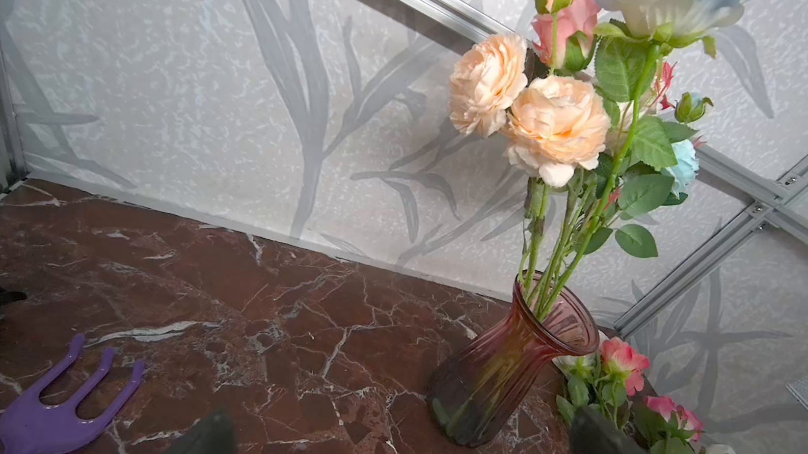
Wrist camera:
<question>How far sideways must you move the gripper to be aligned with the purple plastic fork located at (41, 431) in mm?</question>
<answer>left by 299</answer>
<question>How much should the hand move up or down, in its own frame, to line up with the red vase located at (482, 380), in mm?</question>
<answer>down by 238</answer>
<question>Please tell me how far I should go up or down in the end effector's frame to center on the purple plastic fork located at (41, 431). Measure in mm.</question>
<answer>down by 179</answer>
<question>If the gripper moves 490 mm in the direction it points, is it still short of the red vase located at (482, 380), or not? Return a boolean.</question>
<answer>false</answer>
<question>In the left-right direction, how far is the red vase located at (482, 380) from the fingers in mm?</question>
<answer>right by 96</answer>
